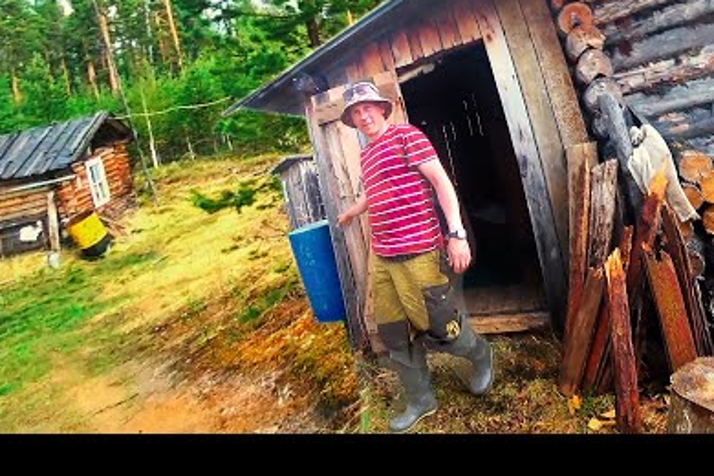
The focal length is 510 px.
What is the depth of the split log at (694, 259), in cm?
225.6
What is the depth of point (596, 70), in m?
2.691
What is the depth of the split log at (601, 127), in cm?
266.4
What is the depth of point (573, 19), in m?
2.738
